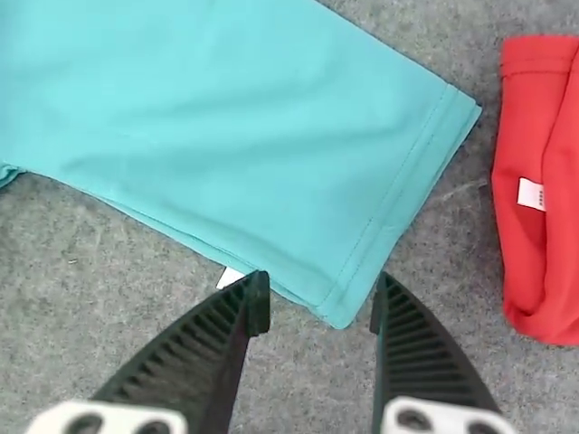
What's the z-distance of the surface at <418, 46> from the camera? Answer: The depth is 0.224 metres.
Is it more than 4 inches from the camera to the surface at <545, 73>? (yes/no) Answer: Yes
